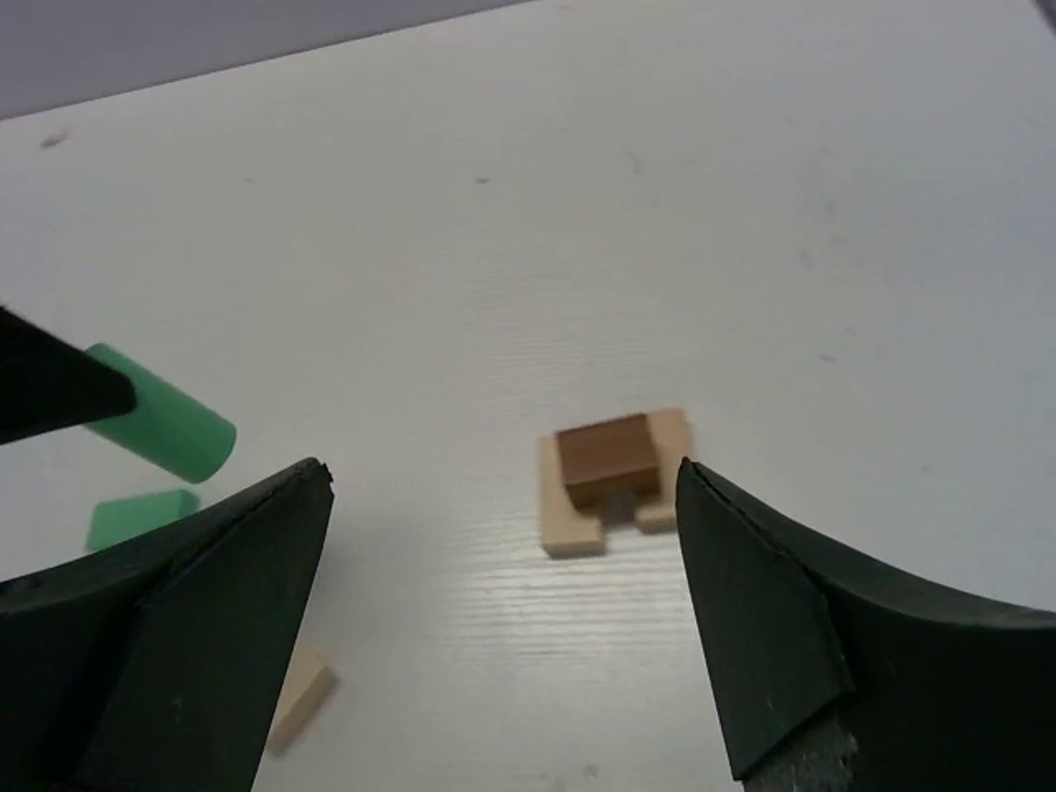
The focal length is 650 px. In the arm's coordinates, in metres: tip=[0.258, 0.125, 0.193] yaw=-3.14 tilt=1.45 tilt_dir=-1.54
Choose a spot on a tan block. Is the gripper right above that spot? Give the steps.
Tan block: pixel (654, 515)
Going straight down, the gripper lands at: (602, 642)
Offset right in the picture: about 0.030 m
Offset up in the picture: about 0.054 m
Picture right, in the arm's axes = (cos(yaw), sin(yaw)) = (cos(-3.14), sin(-3.14)) = (-1.000, -0.002)
Picture up, in the arm's axes = (-sin(yaw), cos(yaw)) = (0.002, -1.000)
Move = offset right * picture right + offset up * picture up = 0.030 * (-1.000, -0.002) + 0.054 * (0.002, -1.000) = (-0.030, -0.054) m
Target = tip + move = (0.258, 0.125) + (-0.030, -0.054) = (0.228, 0.071) m
Length of the move = sqrt((-0.030)^2 + (-0.054)^2) = 0.062 m
Lined up (within 0.02 m)? 0.062 >= 0.02, so no
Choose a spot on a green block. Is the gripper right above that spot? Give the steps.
Green block: pixel (119, 520)
Going straight down, the gripper lands at: (602, 642)
Offset right in the picture: about -0.274 m
Offset up in the picture: about 0.073 m
Picture right, in the arm's axes = (cos(yaw), sin(yaw)) = (cos(-3.14), sin(-3.14)) = (-1.000, -0.002)
Picture up, in the arm's axes = (-sin(yaw), cos(yaw)) = (0.002, -1.000)
Move = offset right * picture right + offset up * picture up = -0.274 * (-1.000, -0.002) + 0.073 * (0.002, -1.000) = (0.274, -0.072) m
Target = tip + move = (0.258, 0.125) + (0.274, -0.072) = (0.532, 0.053) m
Length of the move = sqrt(0.274^2 + (-0.072)^2) = 0.283 m
Lined up (within 0.02 m)? 0.283 >= 0.02, so no
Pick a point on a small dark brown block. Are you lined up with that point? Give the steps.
Small dark brown block: pixel (611, 454)
Going straight down, the gripper lands at: (602, 642)
Offset right in the picture: about 0.014 m
Offset up in the picture: about 0.071 m
Picture right, in the arm's axes = (cos(yaw), sin(yaw)) = (cos(-3.14), sin(-3.14)) = (-1.000, -0.002)
Picture up, in the arm's axes = (-sin(yaw), cos(yaw)) = (0.002, -1.000)
Move = offset right * picture right + offset up * picture up = 0.014 * (-1.000, -0.002) + 0.071 * (0.002, -1.000) = (-0.014, -0.071) m
Target = tip + move = (0.258, 0.125) + (-0.014, -0.071) = (0.244, 0.054) m
Length of the move = sqrt((-0.014)^2 + (-0.071)^2) = 0.072 m
Lined up (within 0.02 m)? 0.072 >= 0.02, so no
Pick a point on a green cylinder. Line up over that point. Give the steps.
Green cylinder: pixel (170, 428)
Going straight down, the gripper lands at: (602, 642)
Offset right in the picture: about -0.147 m
Offset up in the picture: about 0.058 m
Picture right, in the arm's axes = (cos(yaw), sin(yaw)) = (cos(-3.14), sin(-3.14)) = (-1.000, -0.002)
Picture up, in the arm's axes = (-sin(yaw), cos(yaw)) = (0.002, -1.000)
Move = offset right * picture right + offset up * picture up = -0.147 * (-1.000, -0.002) + 0.058 * (0.002, -1.000) = (0.147, -0.058) m
Target = tip + move = (0.258, 0.125) + (0.147, -0.058) = (0.405, 0.067) m
Length of the move = sqrt(0.147^2 + (-0.058)^2) = 0.158 m
Lined up already (within 0.02 m)? 0.158 >= 0.02, so no
